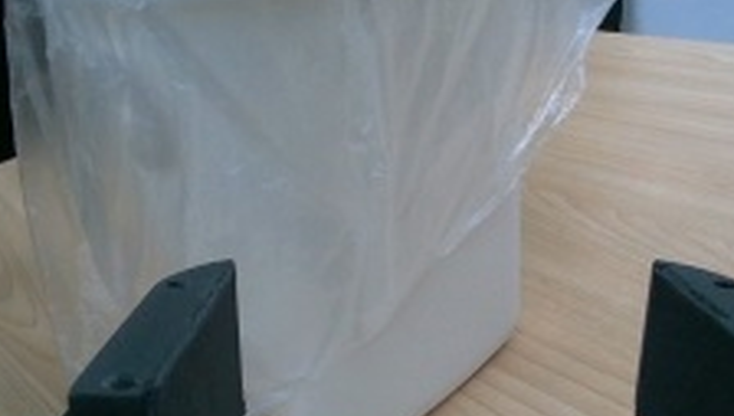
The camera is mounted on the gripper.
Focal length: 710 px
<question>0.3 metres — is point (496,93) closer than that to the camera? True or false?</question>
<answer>True</answer>
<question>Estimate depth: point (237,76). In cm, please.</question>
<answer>That's 16.2 centimetres.</answer>
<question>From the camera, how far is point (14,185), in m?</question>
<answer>Roughly 0.513 metres.</answer>
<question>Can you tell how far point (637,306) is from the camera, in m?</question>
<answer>0.276 metres.</answer>
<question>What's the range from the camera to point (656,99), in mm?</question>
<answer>Maybe 459 millimetres.</answer>
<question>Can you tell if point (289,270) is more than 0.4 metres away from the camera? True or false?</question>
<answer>False</answer>
